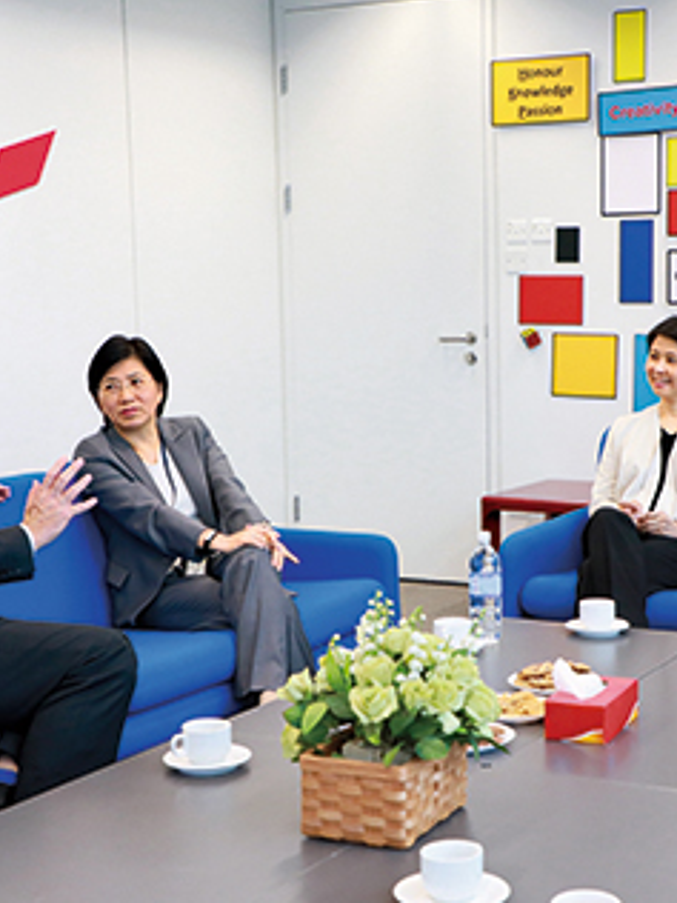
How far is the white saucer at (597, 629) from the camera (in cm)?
339.5
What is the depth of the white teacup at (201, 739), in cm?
242.4
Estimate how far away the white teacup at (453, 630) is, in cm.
309.4
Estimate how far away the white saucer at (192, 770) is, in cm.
240.8
